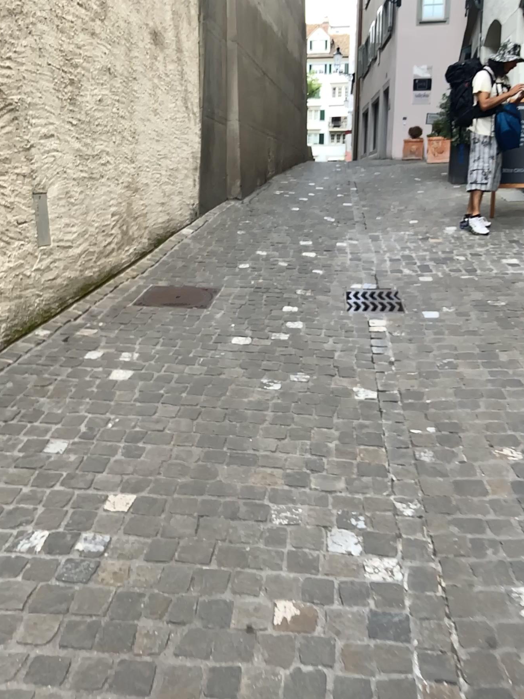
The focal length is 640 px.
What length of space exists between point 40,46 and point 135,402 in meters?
2.13

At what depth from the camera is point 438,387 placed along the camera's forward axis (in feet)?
9.72

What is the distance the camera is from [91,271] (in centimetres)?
417

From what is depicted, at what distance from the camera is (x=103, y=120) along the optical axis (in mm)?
4262

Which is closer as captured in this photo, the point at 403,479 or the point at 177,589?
the point at 177,589

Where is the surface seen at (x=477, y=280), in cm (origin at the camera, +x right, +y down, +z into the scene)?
(154, -49, 454)

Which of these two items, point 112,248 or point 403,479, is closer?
point 403,479

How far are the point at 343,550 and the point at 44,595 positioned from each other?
853 mm

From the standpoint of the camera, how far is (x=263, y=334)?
11.8ft

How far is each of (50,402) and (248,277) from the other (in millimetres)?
2203

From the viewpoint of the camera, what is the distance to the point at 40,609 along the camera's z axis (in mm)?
1700

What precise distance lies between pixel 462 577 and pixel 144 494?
1036 mm

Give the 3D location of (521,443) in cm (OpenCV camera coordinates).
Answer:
(100, 36, 246)

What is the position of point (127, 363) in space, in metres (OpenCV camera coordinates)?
(-0.67, 0.07, 3.18)

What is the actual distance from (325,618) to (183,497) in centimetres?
68

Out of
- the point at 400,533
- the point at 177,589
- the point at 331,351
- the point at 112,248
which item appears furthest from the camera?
the point at 112,248

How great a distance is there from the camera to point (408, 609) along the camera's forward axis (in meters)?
1.71

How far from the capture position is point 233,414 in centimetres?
272

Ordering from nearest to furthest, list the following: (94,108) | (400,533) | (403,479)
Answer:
(400,533) < (403,479) < (94,108)

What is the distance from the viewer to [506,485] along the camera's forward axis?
222 cm

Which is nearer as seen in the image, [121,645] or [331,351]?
[121,645]

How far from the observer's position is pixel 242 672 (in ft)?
5.02

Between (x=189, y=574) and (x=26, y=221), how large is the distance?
2286mm
